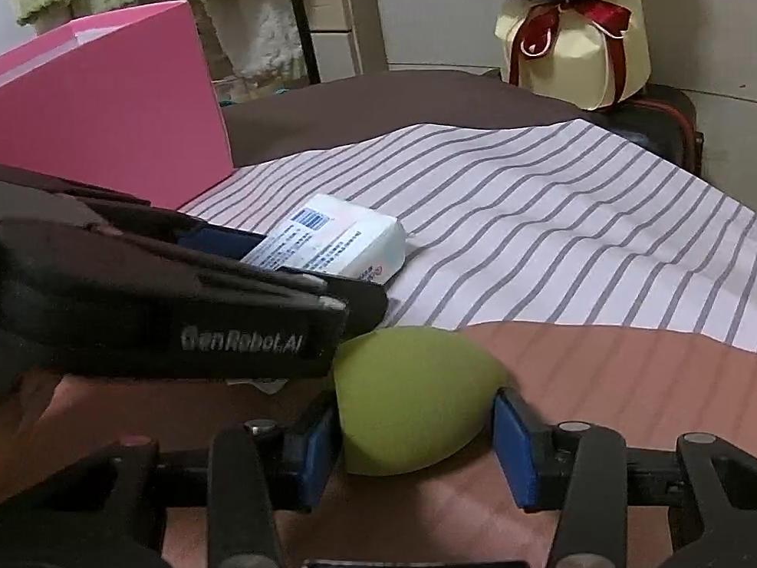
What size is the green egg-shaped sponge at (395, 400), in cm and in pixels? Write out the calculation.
True size ≈ 4.1 cm
Edges: (338, 408), (500, 386)
Size in pixels = √((500 - 338)² + (408 - 386)²) = 163 px
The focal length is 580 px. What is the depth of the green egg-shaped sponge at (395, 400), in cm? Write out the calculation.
Distance = focal length × true size / size in pixels = 580 × 4.1 / 163 = 14.6 cm
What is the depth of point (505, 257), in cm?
23.1
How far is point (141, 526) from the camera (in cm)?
6.7
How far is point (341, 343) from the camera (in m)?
0.15
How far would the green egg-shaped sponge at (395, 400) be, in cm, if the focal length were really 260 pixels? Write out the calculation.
Distance = focal length × true size / size in pixels = 260 × 4.1 / 163 = 6.5 cm
